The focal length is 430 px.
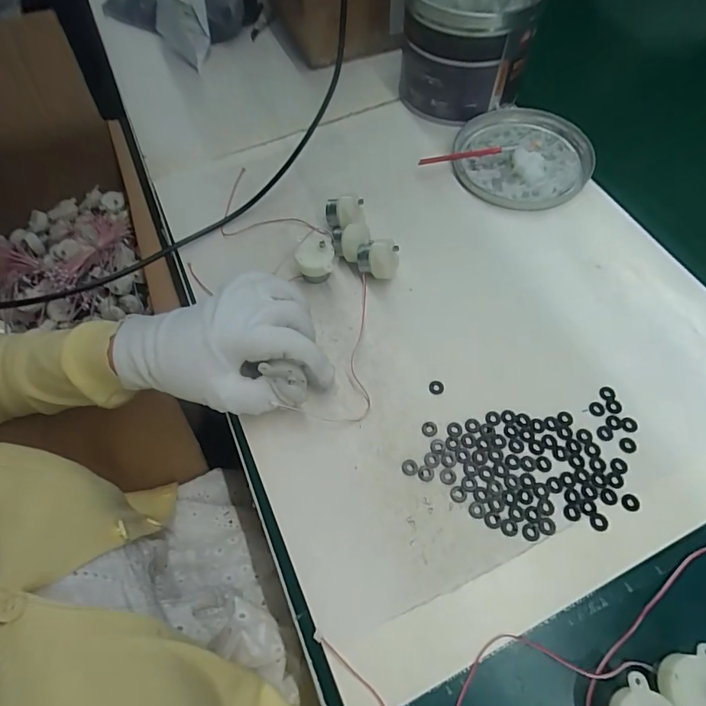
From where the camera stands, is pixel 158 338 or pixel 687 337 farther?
pixel 687 337

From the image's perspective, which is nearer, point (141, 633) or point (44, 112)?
point (141, 633)

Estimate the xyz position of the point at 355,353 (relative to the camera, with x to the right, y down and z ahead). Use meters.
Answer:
(0.002, 0.000, 0.334)

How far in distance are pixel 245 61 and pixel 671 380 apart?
21.92 inches

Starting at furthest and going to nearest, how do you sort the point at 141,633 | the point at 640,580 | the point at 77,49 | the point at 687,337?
the point at 77,49
the point at 687,337
the point at 640,580
the point at 141,633

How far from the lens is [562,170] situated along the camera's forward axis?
1.383ft

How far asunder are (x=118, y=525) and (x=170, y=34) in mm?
541

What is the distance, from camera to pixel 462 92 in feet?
1.370

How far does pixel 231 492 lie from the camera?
423 mm

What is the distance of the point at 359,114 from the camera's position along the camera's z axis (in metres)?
0.463

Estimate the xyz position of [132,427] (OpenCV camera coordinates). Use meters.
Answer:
(-0.205, 0.069, 0.402)

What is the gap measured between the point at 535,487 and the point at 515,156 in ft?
1.019

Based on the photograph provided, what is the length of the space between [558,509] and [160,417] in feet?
1.123

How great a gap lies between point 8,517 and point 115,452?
18.9 centimetres

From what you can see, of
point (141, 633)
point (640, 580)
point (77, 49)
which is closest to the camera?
point (141, 633)

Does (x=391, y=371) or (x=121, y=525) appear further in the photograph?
(x=391, y=371)

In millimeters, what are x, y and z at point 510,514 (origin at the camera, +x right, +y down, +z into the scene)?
(101, 104, 278)

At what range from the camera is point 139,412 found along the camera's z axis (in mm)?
402

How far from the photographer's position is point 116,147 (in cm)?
58.2

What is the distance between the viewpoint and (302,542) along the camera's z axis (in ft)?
0.898

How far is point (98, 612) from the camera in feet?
0.696

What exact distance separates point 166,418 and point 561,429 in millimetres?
341

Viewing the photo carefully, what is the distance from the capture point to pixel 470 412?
12.13 inches
